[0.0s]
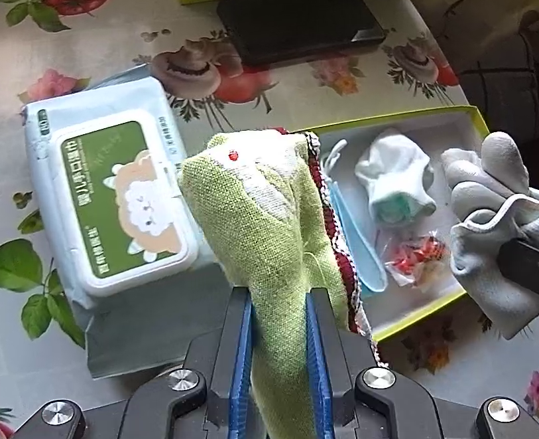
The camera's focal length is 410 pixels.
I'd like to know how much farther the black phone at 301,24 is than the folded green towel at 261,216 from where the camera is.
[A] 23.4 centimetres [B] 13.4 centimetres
A
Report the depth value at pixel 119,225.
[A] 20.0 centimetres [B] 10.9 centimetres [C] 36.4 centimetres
A
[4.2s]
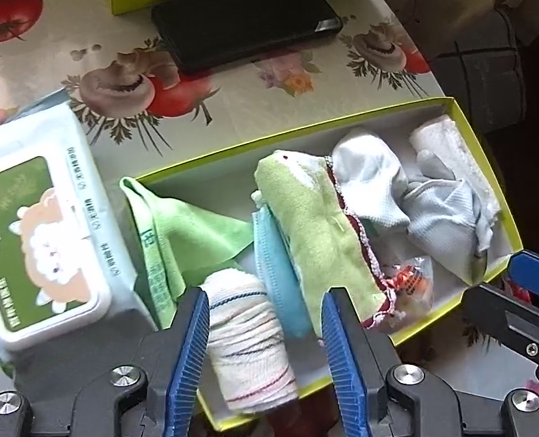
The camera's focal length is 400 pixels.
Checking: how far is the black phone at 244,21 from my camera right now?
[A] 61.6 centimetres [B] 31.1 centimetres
B
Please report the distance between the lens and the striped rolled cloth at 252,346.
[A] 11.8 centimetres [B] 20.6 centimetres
B
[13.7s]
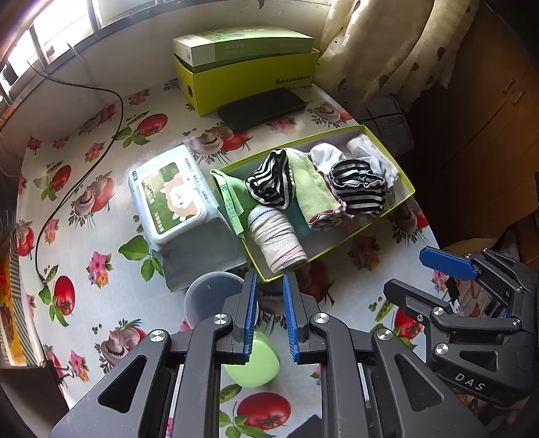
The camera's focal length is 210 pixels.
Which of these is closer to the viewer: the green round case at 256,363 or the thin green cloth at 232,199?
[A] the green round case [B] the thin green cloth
A
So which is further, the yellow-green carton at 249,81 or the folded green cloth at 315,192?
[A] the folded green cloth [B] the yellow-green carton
B
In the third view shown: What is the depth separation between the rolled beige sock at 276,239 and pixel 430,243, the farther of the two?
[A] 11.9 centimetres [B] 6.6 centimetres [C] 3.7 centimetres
B
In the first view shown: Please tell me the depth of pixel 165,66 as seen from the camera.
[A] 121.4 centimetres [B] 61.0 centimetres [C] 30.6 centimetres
C
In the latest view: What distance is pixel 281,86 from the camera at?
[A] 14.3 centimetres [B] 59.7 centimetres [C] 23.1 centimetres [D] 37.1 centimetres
D
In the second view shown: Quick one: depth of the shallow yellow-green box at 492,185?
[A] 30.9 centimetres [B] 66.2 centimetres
A
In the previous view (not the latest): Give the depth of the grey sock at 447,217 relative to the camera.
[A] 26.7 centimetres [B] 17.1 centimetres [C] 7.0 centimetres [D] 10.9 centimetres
A
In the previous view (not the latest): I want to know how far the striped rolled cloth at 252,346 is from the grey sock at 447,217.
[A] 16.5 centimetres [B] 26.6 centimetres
A
